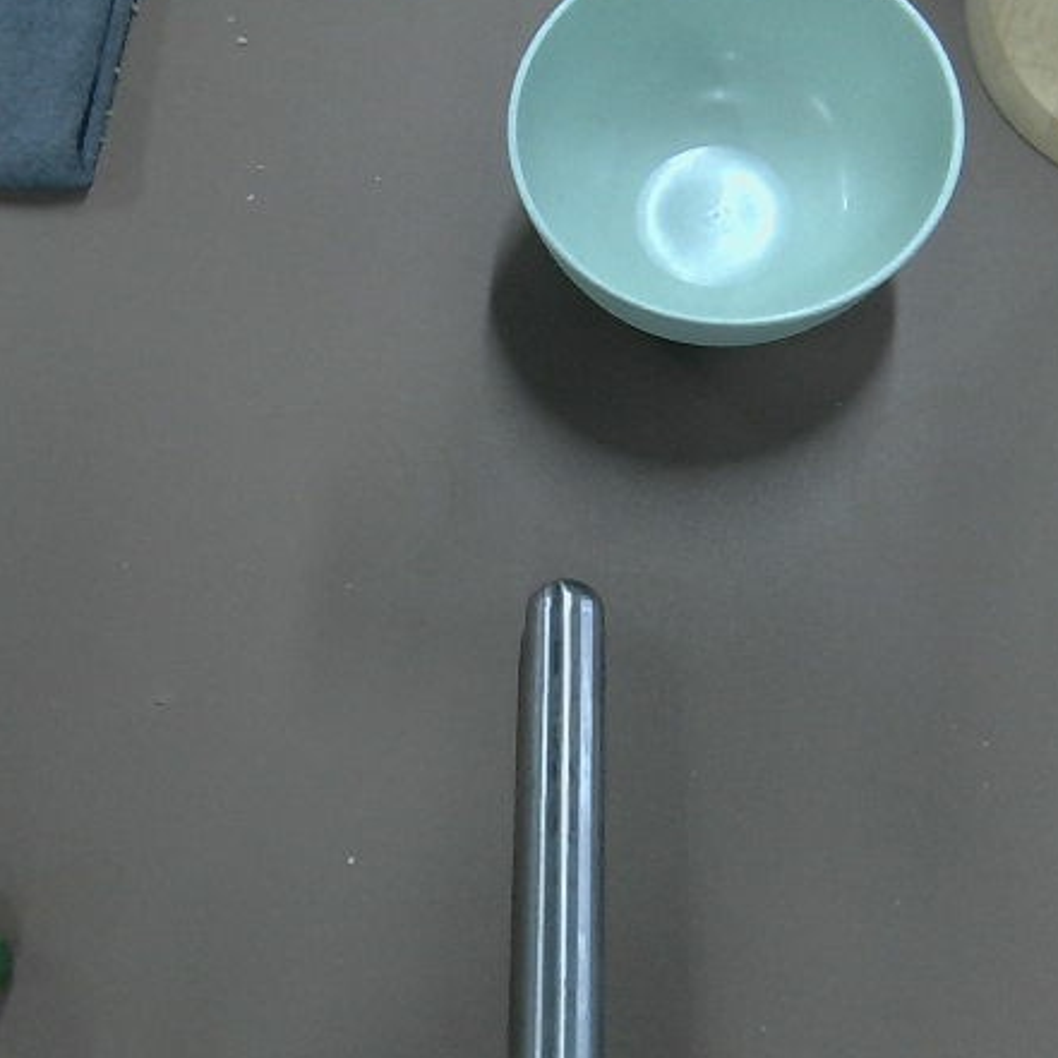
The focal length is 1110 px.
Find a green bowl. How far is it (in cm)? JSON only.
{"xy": [737, 133], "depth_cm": 38.0}
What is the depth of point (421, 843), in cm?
33.8
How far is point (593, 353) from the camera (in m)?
0.375
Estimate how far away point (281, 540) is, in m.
0.366
